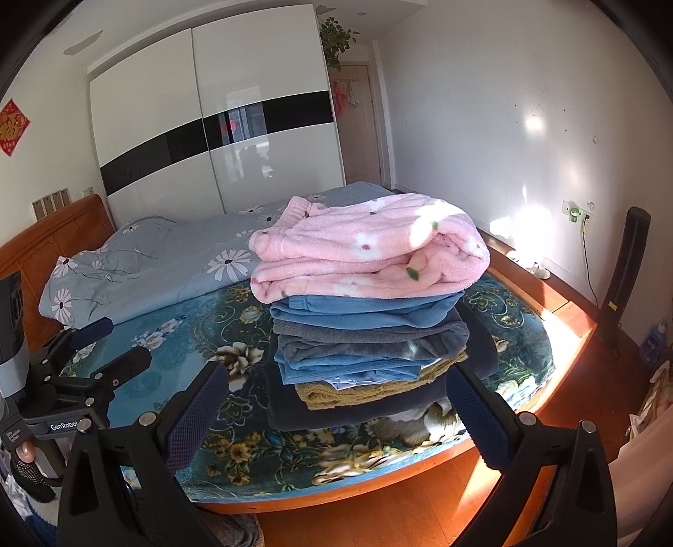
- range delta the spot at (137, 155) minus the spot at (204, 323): 0.74 m
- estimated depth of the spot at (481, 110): 1.56 m
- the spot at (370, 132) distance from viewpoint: 3.44 m
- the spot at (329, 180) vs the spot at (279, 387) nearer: the spot at (279, 387)
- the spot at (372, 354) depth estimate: 0.31 m
